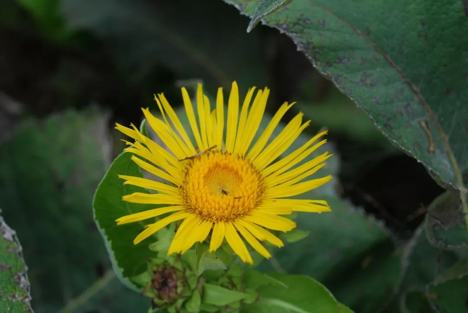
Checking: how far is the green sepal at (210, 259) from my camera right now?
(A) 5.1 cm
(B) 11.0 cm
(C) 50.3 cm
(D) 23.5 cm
D
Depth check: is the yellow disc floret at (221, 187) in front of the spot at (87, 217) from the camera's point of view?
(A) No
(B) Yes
B
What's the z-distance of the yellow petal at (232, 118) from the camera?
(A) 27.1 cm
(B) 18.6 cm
A
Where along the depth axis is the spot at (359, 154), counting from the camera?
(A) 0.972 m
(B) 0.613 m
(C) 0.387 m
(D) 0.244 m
C
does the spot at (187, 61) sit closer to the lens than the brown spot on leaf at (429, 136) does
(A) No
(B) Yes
A
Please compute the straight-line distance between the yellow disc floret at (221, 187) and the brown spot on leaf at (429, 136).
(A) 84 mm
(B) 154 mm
A
